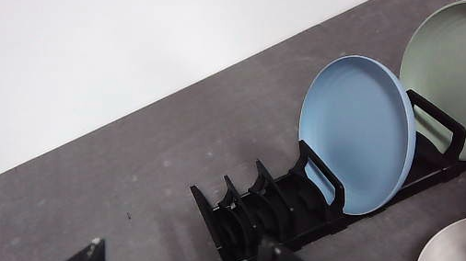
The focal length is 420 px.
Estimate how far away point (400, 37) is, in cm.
78.6
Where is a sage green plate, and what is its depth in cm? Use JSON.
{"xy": [436, 57], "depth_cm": 57.2}
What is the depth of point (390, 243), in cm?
53.2
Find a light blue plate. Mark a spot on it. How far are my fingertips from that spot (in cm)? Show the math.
Where the fingertips would meet: pixel (182, 252), depth: about 13.3 cm
Light blue plate: pixel (356, 123), depth: about 54.6 cm
Forward = object depth - fingertip depth = 54.6 - 13.3 = 41.3 cm
Right of the fingertips: about 22.6 cm
Down from the fingertips: about -8.5 cm
Total distance = sqrt(forward^2 + right^2 + down^2) = sqrt(41.3^2 + 22.6^2 + (-8.5)^2) = 47.8 cm
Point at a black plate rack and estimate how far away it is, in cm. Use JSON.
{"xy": [279, 212], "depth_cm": 59.2}
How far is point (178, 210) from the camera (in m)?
0.680
